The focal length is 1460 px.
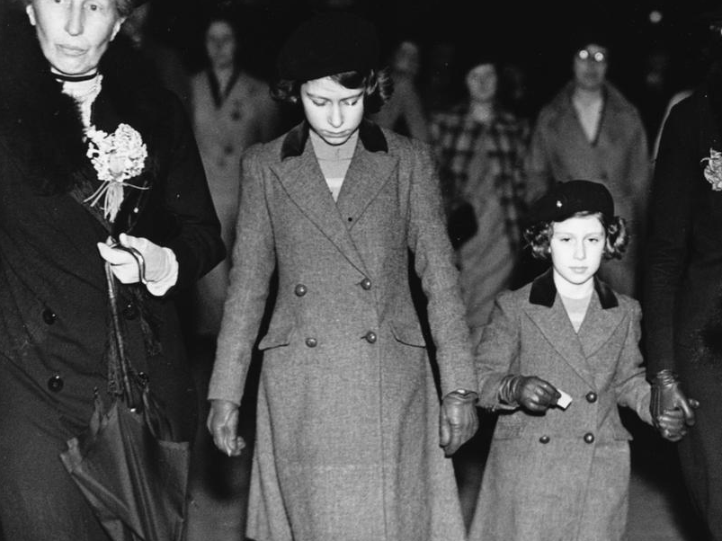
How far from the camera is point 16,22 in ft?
13.3

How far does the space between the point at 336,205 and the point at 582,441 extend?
3.50 feet

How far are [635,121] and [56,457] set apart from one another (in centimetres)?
538

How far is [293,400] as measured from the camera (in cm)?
451

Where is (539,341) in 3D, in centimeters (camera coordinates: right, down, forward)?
(57, 23, 464)

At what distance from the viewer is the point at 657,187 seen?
450 cm

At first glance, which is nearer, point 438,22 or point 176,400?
point 176,400

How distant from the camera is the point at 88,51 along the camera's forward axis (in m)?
3.99

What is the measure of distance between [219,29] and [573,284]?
17.5ft

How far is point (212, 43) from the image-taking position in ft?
31.2

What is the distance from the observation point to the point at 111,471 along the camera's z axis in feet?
12.8

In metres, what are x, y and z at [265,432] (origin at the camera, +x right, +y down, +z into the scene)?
(-0.30, 0.51, 4.63)

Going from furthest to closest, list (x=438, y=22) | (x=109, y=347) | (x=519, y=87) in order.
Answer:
(x=438, y=22)
(x=519, y=87)
(x=109, y=347)

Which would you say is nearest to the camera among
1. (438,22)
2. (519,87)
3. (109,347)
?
(109,347)

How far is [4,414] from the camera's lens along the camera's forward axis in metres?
3.92

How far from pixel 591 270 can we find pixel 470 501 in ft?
8.17

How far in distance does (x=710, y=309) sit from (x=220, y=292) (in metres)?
5.34

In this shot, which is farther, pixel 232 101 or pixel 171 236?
pixel 232 101

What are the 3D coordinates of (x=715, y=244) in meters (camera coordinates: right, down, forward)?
(1.08, -0.08, 4.40)

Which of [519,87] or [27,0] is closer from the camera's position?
[27,0]

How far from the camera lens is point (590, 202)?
454cm

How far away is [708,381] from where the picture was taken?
4386mm

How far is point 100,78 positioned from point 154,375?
2.72 feet
